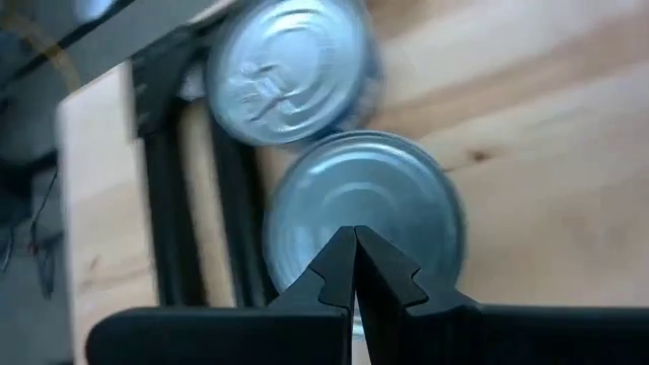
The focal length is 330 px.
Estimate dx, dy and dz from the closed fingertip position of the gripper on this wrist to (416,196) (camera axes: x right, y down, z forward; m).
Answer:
(0.023, -0.015, 0.011)

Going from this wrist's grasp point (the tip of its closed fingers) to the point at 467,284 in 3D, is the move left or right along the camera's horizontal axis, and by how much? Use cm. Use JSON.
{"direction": "right", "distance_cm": 5.4}

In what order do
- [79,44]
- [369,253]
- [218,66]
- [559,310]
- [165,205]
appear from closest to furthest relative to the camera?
[559,310], [369,253], [218,66], [165,205], [79,44]

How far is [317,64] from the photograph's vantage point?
16.0cm

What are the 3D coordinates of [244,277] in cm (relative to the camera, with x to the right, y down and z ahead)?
(-4.5, 5.0, 18.0)

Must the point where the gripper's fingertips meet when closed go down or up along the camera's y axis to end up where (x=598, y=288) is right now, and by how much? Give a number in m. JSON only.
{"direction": "down", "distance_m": 0.022}

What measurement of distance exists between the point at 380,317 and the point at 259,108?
0.128 meters

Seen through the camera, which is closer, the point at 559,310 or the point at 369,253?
the point at 559,310

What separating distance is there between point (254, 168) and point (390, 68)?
0.096 meters

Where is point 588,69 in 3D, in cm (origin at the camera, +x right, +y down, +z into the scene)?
(11.4, -5.1, 14.2)

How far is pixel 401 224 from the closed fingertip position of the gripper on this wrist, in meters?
0.019

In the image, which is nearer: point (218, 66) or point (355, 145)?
point (355, 145)

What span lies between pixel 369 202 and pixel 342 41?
8.4cm

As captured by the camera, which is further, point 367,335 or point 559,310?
point 367,335

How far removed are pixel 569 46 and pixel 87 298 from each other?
0.345 meters

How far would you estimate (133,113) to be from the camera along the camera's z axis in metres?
0.220

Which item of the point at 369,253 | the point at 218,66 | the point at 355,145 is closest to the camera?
the point at 369,253

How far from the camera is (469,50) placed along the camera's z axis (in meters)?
0.163

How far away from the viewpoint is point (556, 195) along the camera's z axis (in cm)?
14.1

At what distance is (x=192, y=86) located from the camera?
0.209 metres

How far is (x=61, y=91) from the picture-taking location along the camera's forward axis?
1.726m

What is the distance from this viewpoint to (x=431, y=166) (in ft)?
0.406

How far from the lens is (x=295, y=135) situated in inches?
6.33

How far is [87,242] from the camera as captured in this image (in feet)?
0.847

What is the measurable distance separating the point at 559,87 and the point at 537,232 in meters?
0.065

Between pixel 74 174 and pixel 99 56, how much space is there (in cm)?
174.2

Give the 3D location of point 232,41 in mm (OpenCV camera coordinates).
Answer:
(-52, -81, 183)
